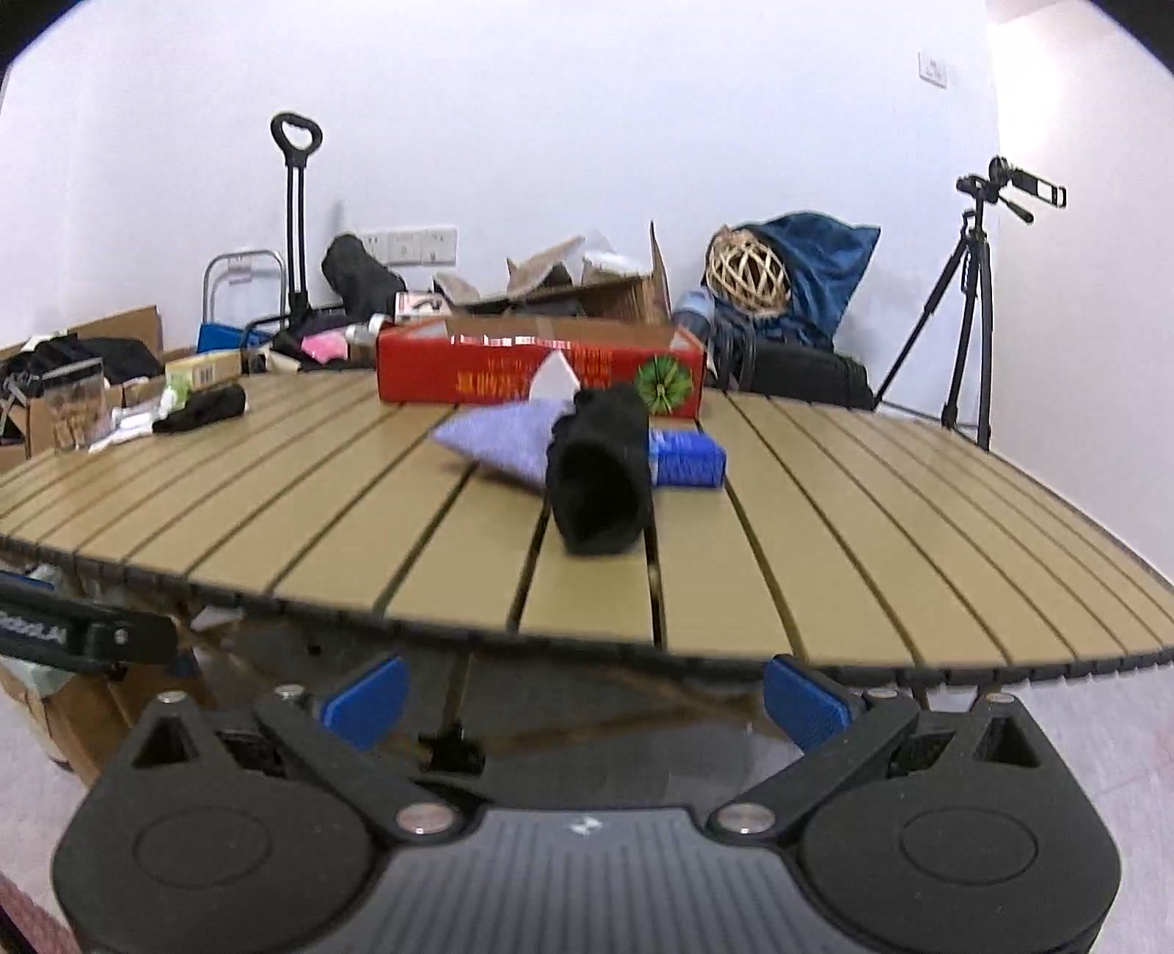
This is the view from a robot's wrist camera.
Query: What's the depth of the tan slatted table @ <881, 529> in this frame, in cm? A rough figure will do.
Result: 33 cm.
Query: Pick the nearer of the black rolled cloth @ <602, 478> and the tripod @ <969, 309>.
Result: The black rolled cloth.
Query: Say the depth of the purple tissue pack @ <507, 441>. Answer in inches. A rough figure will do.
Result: 13 in.
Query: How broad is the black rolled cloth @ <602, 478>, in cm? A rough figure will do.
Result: 5 cm.
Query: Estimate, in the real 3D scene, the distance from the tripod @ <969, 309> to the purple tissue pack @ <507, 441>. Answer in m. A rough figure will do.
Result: 1.08 m.
